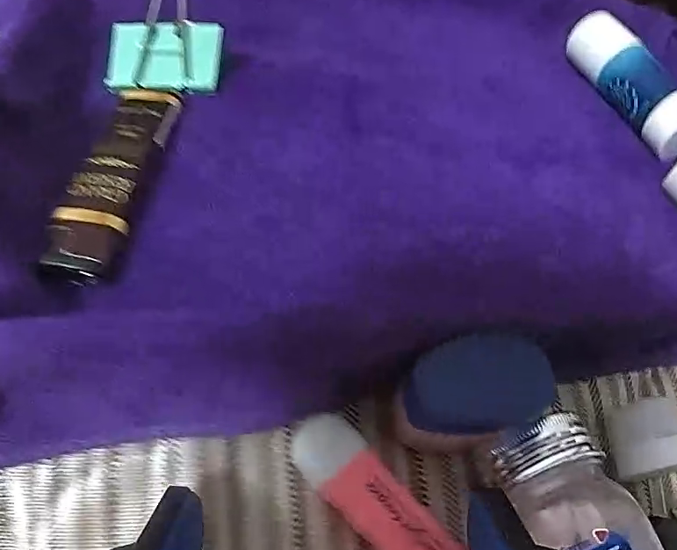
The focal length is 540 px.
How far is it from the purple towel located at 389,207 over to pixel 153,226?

It's about 3 inches.

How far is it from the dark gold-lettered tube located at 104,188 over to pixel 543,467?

It's about 6 inches.

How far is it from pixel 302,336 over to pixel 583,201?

It's about 6 inches.

